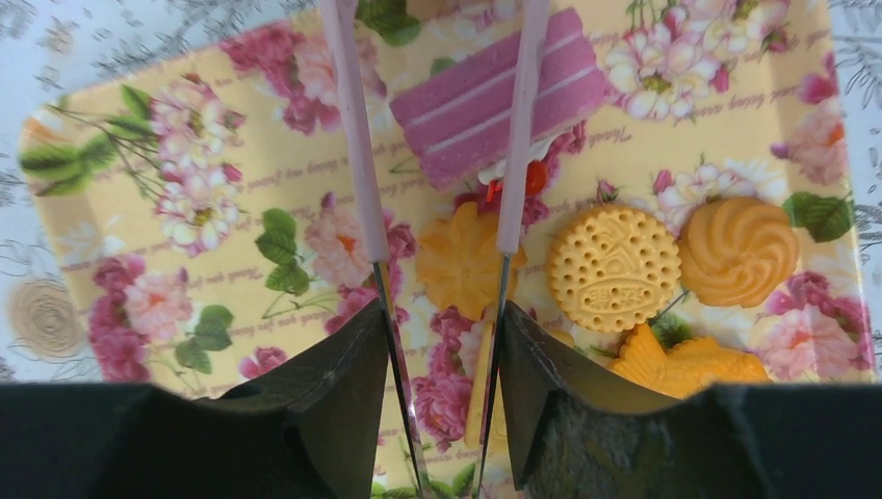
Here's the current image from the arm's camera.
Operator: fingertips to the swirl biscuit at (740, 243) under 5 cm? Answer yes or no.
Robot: no
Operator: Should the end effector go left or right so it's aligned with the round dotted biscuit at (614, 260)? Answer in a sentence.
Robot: In the photo, the round dotted biscuit at (614, 260) is found to the right of the gripper.
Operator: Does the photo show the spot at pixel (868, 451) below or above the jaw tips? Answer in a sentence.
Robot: The spot at pixel (868, 451) appears below the jaw tips in the photo.
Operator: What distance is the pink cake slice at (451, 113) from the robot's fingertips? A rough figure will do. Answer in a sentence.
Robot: The Euclidean distance from the gripper fingertips to the pink cake slice at (451, 113) is 6 cm.
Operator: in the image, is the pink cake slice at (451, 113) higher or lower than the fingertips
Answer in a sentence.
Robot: The pink cake slice at (451, 113) is higher in the image.
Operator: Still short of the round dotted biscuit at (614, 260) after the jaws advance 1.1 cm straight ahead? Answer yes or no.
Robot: yes
